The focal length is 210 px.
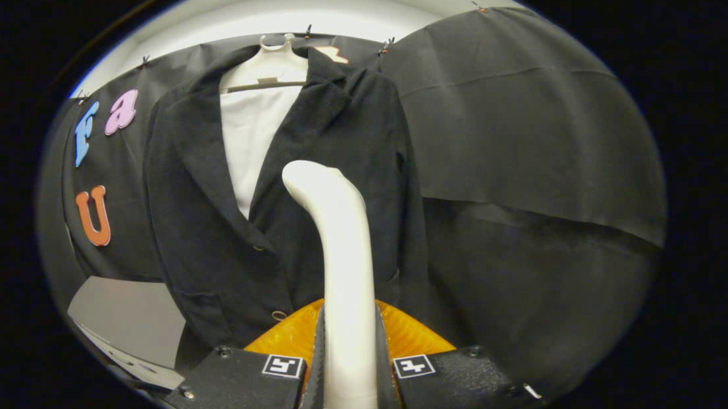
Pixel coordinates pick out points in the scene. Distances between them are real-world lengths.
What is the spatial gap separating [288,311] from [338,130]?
24.7 centimetres

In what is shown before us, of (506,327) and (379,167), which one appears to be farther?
(506,327)

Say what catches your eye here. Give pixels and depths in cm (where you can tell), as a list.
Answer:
- white plastic garment steamer wand (338,253)
- white plastic hanger (269,68)
- dark corduroy jacket (303,231): 21.8 cm
- grey counter (123,313)

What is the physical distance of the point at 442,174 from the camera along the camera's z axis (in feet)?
1.68

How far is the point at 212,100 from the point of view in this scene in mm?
162

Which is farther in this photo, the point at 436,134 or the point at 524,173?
the point at 436,134

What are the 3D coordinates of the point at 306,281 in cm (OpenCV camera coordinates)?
(-6.5, 10.0, 22.1)

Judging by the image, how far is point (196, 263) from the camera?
177mm

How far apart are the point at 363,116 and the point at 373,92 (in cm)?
4.6

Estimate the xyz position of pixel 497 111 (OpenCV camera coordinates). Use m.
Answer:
(0.296, -0.241, 0.356)

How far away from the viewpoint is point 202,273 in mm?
181

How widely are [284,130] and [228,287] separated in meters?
0.21

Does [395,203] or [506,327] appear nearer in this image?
[395,203]

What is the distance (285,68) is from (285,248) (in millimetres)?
251

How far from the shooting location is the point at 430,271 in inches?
22.50

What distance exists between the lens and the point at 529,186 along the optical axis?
1.061 feet

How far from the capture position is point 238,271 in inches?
7.68

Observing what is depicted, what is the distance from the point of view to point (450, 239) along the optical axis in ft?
1.68
